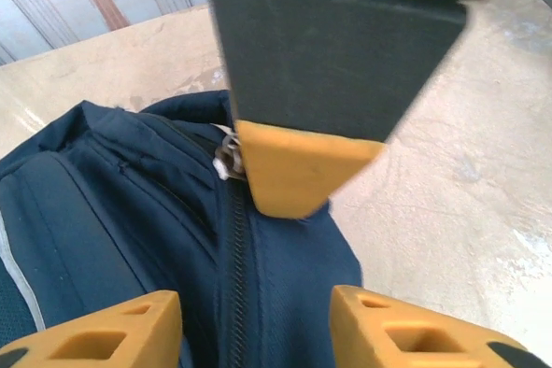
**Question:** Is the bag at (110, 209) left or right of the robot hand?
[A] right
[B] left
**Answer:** [B]

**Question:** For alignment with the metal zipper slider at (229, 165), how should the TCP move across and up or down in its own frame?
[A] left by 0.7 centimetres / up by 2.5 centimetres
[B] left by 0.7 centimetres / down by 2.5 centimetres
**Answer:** [A]

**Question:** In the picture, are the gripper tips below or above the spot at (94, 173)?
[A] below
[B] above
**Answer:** [A]

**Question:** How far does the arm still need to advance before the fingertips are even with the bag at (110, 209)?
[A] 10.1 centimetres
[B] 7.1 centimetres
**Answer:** [B]

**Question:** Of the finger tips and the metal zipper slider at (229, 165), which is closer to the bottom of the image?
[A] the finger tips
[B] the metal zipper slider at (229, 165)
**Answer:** [A]

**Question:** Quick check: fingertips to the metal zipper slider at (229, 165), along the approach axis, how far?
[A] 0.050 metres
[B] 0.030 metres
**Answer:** [B]

